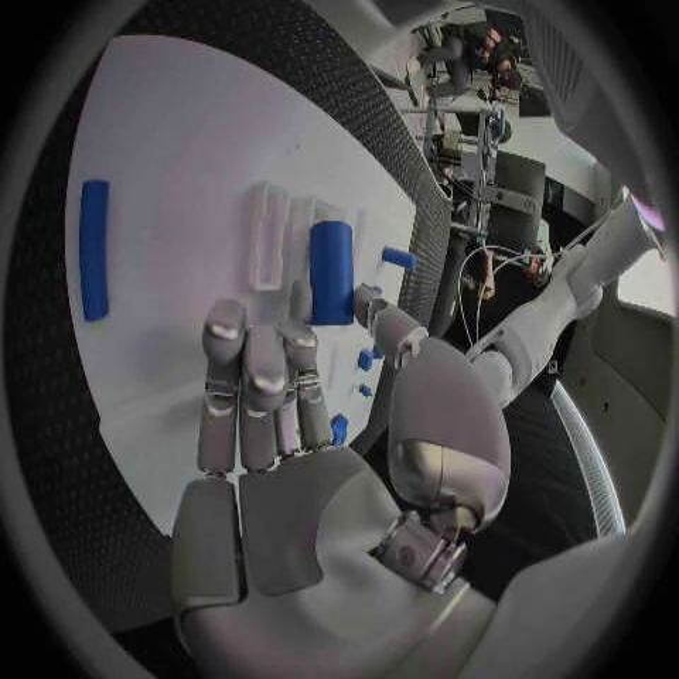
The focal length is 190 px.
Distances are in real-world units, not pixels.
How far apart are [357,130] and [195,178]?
0.509 feet

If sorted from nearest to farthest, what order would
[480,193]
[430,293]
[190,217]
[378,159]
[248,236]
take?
[190,217] < [248,236] < [378,159] < [430,293] < [480,193]

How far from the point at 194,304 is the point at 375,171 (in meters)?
0.206

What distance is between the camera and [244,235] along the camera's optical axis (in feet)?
0.364

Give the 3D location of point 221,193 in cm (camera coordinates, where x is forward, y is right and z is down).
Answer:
(9.0, -6.8, -7.0)

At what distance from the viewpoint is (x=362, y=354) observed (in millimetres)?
258

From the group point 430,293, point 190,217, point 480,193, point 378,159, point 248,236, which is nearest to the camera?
point 190,217

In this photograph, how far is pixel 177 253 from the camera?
0.270 feet

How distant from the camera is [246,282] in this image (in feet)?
0.399

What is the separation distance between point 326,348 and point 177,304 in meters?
0.147

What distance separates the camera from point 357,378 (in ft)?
0.971

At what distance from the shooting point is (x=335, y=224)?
12.6 cm

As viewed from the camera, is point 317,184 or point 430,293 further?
point 430,293

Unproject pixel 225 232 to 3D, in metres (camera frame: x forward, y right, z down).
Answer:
(0.101, -0.068, -0.053)

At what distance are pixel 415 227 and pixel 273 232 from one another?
28.3 centimetres

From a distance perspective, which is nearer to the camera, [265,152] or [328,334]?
[265,152]

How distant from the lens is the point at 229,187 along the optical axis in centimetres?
9.2

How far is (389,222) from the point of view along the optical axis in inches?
9.12

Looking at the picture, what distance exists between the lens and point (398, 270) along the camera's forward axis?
294mm

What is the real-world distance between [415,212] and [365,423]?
352mm

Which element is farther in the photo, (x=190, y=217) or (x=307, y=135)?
(x=307, y=135)

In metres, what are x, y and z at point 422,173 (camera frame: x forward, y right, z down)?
(0.275, 0.160, -0.241)

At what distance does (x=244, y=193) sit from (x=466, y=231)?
1.353 meters
